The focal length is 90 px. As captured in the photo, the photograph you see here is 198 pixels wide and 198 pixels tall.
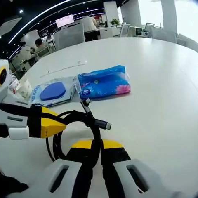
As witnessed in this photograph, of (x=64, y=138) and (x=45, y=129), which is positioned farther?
(x=64, y=138)

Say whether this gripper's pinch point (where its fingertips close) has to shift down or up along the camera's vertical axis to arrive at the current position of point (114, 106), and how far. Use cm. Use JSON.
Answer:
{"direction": "up", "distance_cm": 4.1}

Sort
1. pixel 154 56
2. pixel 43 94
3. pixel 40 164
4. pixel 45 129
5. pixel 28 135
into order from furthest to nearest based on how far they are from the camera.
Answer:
pixel 154 56 → pixel 43 94 → pixel 40 164 → pixel 45 129 → pixel 28 135

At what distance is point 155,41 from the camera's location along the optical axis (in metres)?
0.601

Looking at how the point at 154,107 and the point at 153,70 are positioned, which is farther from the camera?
the point at 153,70

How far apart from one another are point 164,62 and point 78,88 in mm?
414

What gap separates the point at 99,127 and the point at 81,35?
1062 mm

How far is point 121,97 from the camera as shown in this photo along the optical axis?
22.0cm

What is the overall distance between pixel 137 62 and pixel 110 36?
2.798 m

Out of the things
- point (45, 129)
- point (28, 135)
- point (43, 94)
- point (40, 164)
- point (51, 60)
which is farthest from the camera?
point (51, 60)

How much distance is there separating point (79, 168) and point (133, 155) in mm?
121

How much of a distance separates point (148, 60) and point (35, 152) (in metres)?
0.536

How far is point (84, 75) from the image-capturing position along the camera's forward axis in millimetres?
230

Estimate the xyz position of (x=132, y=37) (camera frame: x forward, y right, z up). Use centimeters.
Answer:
(73.8, 37.2, 68.0)

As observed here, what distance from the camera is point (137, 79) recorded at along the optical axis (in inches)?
10.14

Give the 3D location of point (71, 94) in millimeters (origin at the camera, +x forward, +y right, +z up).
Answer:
(249, -81, 13)

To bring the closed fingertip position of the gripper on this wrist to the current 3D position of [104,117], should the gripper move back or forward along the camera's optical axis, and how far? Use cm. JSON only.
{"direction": "forward", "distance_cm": 6.6}

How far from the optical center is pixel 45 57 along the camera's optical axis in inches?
31.90

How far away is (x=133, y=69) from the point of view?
0.297 meters

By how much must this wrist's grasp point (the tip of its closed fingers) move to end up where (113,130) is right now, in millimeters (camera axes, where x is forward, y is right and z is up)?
(42, 24, -6)

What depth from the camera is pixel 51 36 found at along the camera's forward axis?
244.4cm

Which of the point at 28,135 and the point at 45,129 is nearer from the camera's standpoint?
the point at 28,135

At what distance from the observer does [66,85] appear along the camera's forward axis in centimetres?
29.7

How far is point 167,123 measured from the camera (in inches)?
5.85

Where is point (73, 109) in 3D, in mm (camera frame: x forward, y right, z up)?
(223, -67, -27)

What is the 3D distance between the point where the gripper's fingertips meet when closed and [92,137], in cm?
4.8

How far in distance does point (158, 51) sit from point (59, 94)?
2.065ft
